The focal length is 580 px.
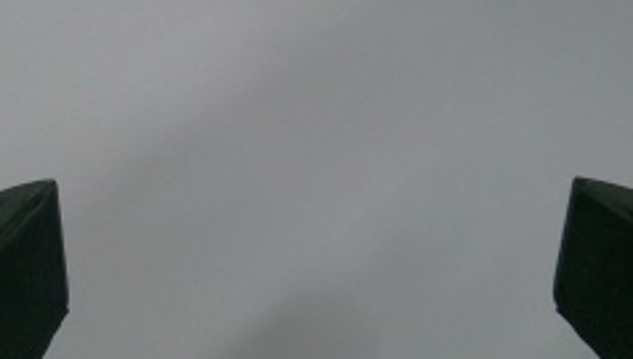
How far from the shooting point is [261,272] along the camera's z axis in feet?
0.514

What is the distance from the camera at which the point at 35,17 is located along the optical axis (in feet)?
0.712

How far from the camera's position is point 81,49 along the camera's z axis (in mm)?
206

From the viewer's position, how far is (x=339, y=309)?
0.495ft

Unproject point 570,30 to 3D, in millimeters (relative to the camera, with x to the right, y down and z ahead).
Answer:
(84, -50, 202)

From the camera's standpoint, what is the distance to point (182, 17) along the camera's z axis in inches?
8.41

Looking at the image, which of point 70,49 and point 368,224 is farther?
point 70,49

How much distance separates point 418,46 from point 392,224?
70 millimetres

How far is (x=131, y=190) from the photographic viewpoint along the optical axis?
0.172 metres

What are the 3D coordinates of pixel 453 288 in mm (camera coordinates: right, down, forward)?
(35, 28, 153)

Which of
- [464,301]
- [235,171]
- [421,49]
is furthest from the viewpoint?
[421,49]

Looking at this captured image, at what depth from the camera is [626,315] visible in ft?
0.286

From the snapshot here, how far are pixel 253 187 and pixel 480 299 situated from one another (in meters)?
0.069

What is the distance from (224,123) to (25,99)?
74 mm

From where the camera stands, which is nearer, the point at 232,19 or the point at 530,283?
the point at 530,283

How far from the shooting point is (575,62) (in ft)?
0.639

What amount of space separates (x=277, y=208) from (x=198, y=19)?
0.088m

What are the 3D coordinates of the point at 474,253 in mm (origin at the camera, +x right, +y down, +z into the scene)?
(41, 20, 159)

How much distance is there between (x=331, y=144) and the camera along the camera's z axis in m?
0.179

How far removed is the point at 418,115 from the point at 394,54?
27 millimetres

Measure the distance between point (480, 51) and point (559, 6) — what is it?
35mm

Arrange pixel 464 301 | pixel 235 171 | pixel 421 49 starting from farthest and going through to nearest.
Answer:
pixel 421 49, pixel 235 171, pixel 464 301

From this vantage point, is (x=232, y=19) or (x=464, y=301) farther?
(x=232, y=19)
